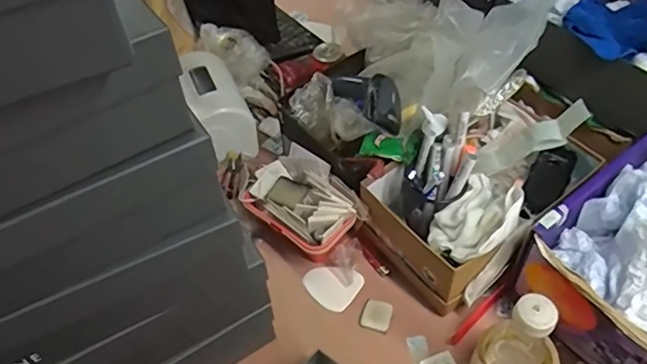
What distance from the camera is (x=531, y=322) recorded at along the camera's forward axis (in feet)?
1.72

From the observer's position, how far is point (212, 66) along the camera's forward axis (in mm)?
920

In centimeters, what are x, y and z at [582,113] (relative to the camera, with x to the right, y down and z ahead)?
(36.7, -9.7, 76.4)

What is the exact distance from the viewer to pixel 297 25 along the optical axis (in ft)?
3.97

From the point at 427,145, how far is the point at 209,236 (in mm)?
372

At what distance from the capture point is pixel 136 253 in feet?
1.56

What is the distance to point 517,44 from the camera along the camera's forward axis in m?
0.71

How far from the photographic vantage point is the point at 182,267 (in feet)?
1.67

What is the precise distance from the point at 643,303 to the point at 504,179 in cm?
26.3

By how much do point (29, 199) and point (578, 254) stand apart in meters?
0.59

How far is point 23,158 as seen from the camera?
364 millimetres

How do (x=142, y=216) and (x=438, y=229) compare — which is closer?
(x=142, y=216)

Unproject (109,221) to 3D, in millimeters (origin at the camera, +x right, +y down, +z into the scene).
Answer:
(-173, 32, 436)

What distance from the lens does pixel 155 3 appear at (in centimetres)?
91.5

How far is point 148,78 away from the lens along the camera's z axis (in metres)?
0.38

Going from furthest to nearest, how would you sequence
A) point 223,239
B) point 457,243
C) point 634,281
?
point 457,243, point 634,281, point 223,239

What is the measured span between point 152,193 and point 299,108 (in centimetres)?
39.9

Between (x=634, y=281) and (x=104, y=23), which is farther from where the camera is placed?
(x=634, y=281)

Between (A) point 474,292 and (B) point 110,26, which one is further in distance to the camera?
(A) point 474,292

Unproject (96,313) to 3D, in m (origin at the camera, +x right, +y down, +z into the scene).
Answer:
(-0.204, 0.118, 0.484)

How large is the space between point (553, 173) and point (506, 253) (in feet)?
0.58

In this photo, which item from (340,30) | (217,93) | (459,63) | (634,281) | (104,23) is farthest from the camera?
(340,30)

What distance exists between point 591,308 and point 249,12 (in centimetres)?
85.6
